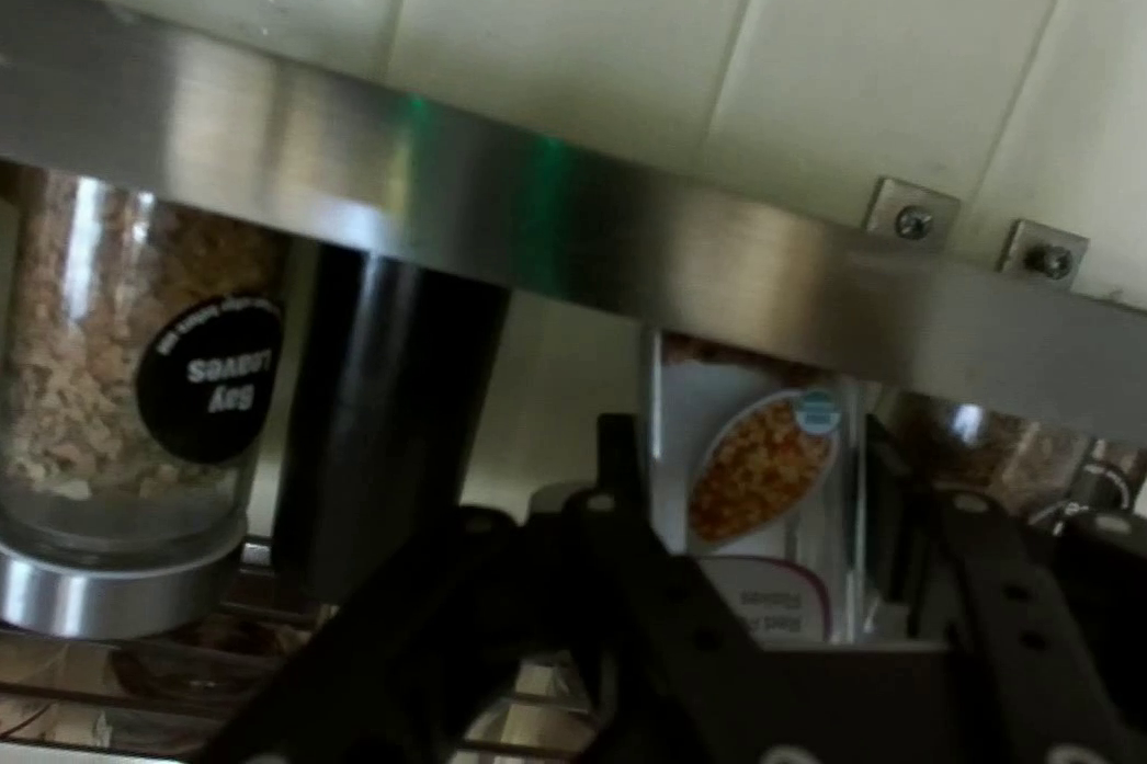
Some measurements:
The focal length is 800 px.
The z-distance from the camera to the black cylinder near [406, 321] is 0.149 m.
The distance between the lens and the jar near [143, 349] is 0.126 m.
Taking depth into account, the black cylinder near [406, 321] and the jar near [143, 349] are 0.043 m apart.
